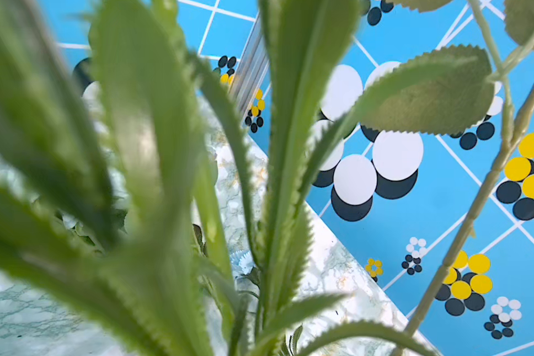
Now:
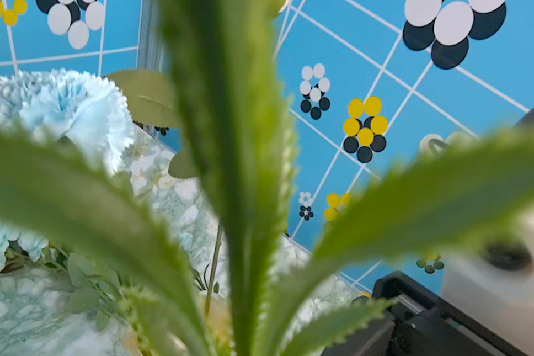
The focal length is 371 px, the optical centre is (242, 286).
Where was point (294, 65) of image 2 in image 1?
hidden
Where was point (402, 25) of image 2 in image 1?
out of view
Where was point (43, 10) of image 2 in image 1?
out of view
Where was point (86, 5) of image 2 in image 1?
out of view
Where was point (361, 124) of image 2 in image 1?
out of view
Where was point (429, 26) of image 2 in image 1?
out of view
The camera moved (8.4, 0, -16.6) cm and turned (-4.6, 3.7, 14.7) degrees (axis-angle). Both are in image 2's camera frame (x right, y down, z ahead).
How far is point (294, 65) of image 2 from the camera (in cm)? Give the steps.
Same point in image 1: hidden, so can't triangulate
Estimated depth ≈ 64.7 cm
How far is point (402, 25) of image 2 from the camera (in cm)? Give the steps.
Same point in image 1: out of view, so can't triangulate
Estimated depth ≈ 54.2 cm
